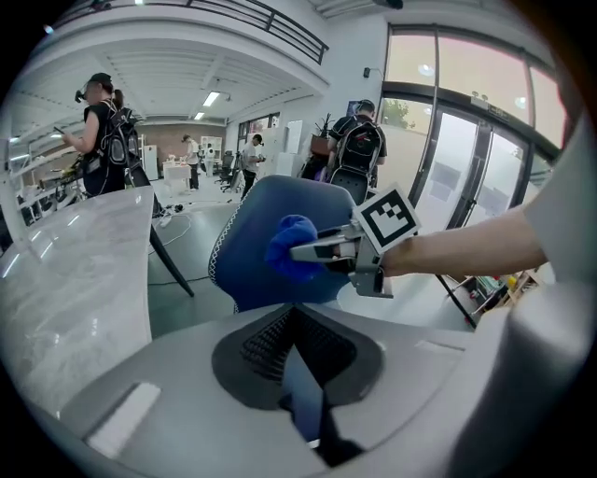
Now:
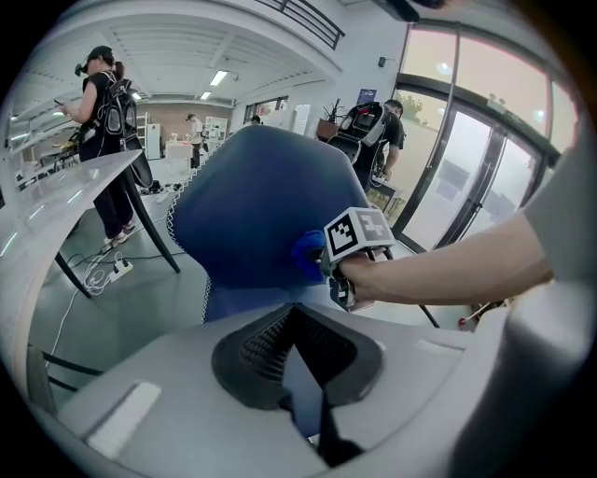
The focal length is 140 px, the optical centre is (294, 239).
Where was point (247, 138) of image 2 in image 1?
[266, 189]
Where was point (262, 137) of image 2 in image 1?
[277, 185]
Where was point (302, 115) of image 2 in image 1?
[295, 131]
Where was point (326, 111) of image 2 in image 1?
[317, 127]
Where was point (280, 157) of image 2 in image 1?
[294, 201]
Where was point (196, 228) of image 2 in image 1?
[231, 269]
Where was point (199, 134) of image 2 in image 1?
[195, 155]
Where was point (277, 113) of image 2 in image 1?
[270, 131]
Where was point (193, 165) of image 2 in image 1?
[192, 185]
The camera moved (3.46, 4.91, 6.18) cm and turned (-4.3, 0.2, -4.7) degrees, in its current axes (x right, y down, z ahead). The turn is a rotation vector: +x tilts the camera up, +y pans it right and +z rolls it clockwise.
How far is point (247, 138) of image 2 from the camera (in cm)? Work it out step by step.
In image 1: (266, 189)
Lens distortion: too large to triangulate
Depth ≈ 22.3 cm
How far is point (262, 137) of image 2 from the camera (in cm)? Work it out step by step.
In image 1: (277, 185)
Lens distortion: too large to triangulate
Depth ≈ 23.1 cm
